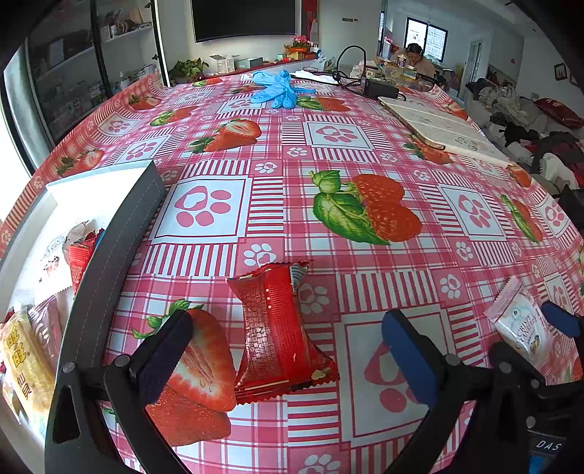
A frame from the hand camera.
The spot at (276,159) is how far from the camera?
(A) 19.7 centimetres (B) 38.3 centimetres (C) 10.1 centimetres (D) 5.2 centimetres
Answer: (A) 19.7 centimetres
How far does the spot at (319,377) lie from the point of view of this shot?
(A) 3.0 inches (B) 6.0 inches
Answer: (A) 3.0 inches
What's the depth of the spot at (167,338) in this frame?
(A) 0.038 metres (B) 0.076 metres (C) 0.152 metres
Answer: (B) 0.076 metres
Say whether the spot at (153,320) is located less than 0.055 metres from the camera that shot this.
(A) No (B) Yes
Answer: (A) No
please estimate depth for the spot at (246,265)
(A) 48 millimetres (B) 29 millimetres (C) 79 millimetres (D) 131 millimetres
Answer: (D) 131 millimetres
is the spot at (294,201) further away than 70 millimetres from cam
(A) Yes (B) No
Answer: (A) Yes
